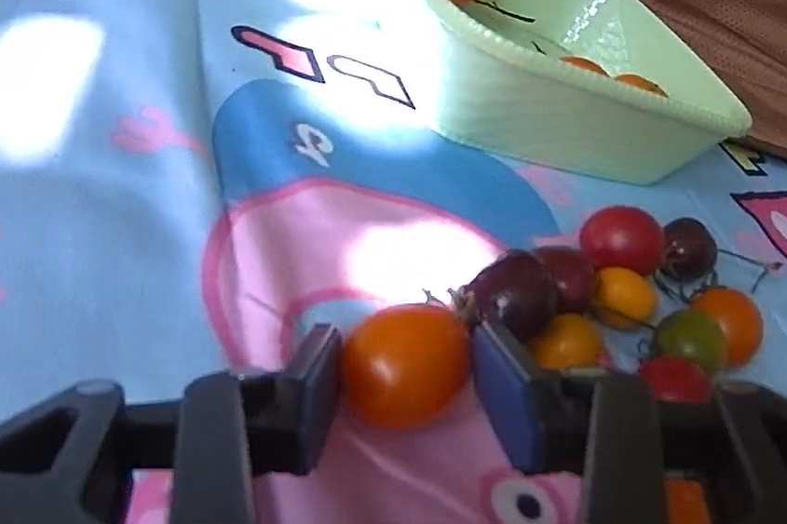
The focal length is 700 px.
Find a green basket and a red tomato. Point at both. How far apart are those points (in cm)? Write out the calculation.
Green basket: pixel (492, 84), depth: about 24.9 cm
Red tomato: pixel (621, 235), depth: about 23.4 cm
Gap across the image: about 7.0 cm
Depth gap = 24.9 - 23.4 = 1.5 cm
Distance = sqrt(gap across the image^2 + depth gap^2) = sqrt(7.0^2 + 1.5^2) = 7.2 cm
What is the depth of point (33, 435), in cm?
7.9
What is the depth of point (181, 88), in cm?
22.1
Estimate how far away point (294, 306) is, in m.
0.18
